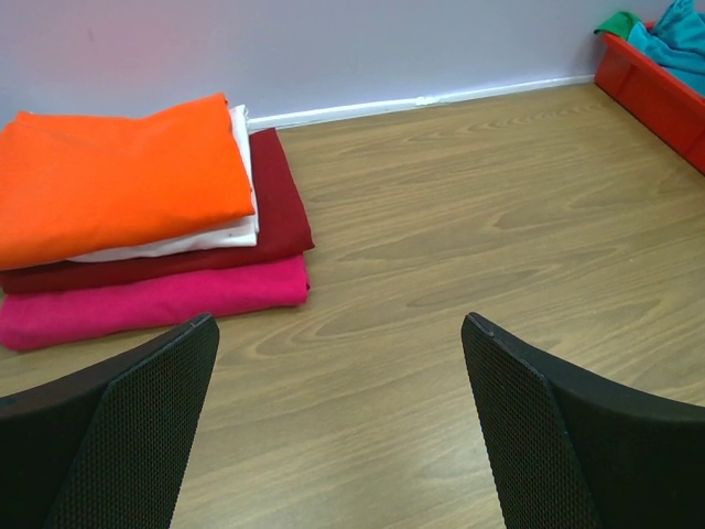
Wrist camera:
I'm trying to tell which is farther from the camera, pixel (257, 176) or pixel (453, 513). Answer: pixel (257, 176)
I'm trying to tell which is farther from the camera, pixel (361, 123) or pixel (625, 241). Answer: pixel (361, 123)
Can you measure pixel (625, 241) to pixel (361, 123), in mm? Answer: roughly 364 millimetres
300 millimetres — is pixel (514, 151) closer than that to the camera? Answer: no
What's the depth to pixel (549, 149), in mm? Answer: roughly 592 millimetres
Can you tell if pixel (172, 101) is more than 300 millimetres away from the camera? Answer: yes
